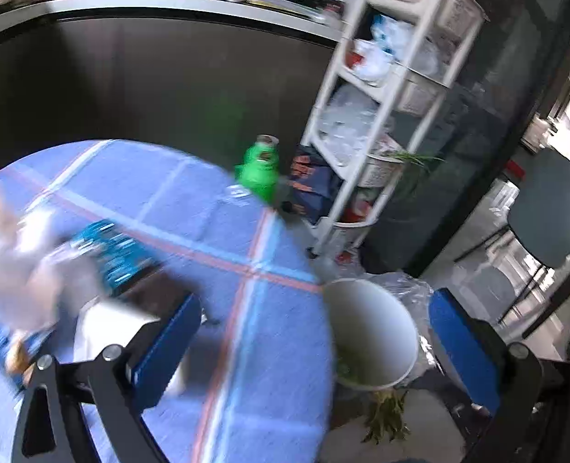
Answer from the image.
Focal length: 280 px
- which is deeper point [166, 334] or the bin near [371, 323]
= bin near [371, 323]
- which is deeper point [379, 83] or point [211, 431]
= point [379, 83]
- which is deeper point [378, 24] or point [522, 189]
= point [522, 189]
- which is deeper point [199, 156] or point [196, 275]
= point [199, 156]
